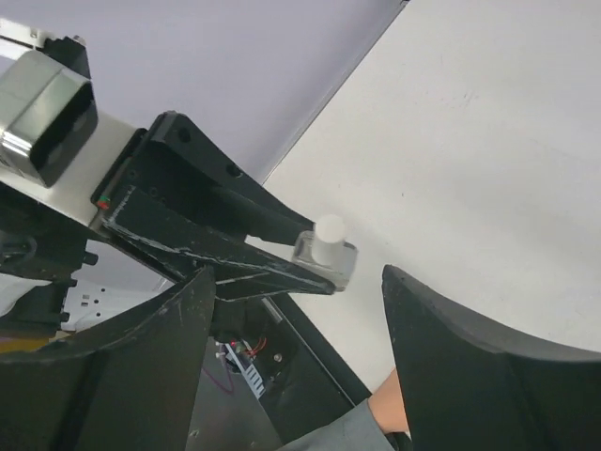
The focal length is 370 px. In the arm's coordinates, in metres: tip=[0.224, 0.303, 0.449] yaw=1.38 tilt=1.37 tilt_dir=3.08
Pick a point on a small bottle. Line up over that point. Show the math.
Small bottle: pixel (324, 253)
Going straight down, the gripper lands at: (475, 364)
Offset right in the picture: about -0.005 m
Offset up in the picture: about 0.021 m
Picture right, in the arm's axes = (cos(yaw), sin(yaw)) = (cos(1.38), sin(1.38)) = (0.190, 0.982)
Picture up, in the arm's axes = (-sin(yaw), cos(yaw)) = (-0.982, 0.190)
Move = offset right * picture right + offset up * picture up = -0.005 * (0.190, 0.982) + 0.021 * (-0.982, 0.190) = (-0.022, -0.001) m
New position = tip + move = (0.224, 0.303) + (-0.022, -0.001) = (0.202, 0.302) m
Distance to move = sqrt((-0.022)^2 + (-0.001)^2) = 0.022 m
Already lined up (within 0.02 m)? 0.022 >= 0.02, so no
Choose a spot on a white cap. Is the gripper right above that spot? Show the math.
White cap: pixel (331, 229)
Going straight down, the gripper lands at: (475, 364)
Offset right in the picture: about 0.005 m, after correcting for the viewing angle (in raw pixels, the point is left of the landing spot)
Offset up in the picture: about 0.027 m
Picture right, in the arm's axes = (cos(yaw), sin(yaw)) = (cos(1.38), sin(1.38)) = (0.190, 0.982)
Picture up, in the arm's axes = (-sin(yaw), cos(yaw)) = (-0.982, 0.190)
Move = offset right * picture right + offset up * picture up = 0.005 * (0.190, 0.982) + 0.027 * (-0.982, 0.190) = (-0.026, 0.010) m
New position = tip + move = (0.224, 0.303) + (-0.026, 0.010) = (0.198, 0.313) m
Distance to move = sqrt((-0.026)^2 + 0.010^2) = 0.028 m
Lined up (within 0.02 m)? 0.028 >= 0.02, so no
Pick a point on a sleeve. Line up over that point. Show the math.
Sleeve: pixel (355, 431)
Going straight down, the gripper lands at: (475, 364)
Offset right in the picture: about -0.161 m
Offset up in the picture: about -0.081 m
Picture right, in the arm's axes = (cos(yaw), sin(yaw)) = (cos(1.38), sin(1.38)) = (0.190, 0.982)
Picture up, in the arm's axes = (-sin(yaw), cos(yaw)) = (-0.982, 0.190)
Move = offset right * picture right + offset up * picture up = -0.161 * (0.190, 0.982) + (-0.081) * (-0.982, 0.190) = (0.049, -0.173) m
New position = tip + move = (0.224, 0.303) + (0.049, -0.173) = (0.273, 0.130) m
Distance to move = sqrt(0.049^2 + (-0.173)^2) = 0.180 m
Already lined up (within 0.02 m)? 0.180 >= 0.02, so no
